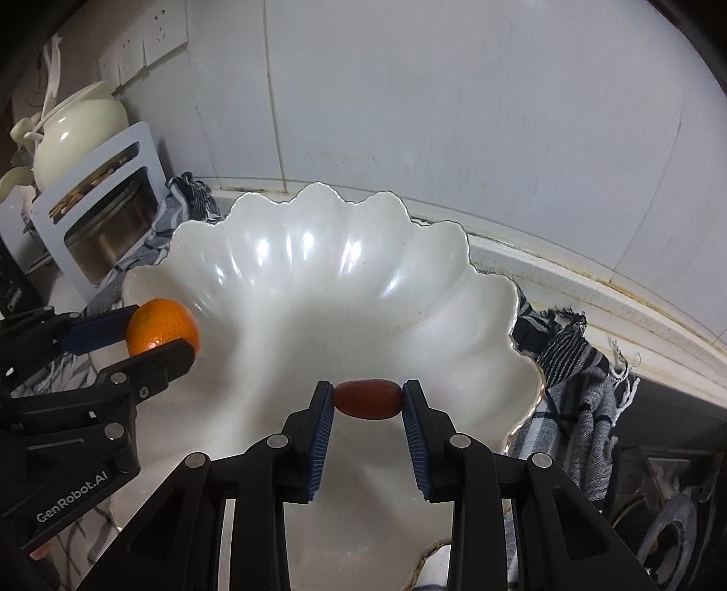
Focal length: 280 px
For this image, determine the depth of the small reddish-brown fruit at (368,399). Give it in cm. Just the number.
11.4
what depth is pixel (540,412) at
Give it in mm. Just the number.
158
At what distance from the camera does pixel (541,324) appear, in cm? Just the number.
20.0
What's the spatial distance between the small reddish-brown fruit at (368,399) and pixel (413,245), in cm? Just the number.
13.8
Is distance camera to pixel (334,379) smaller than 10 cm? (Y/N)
N
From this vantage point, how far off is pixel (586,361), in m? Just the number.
0.153
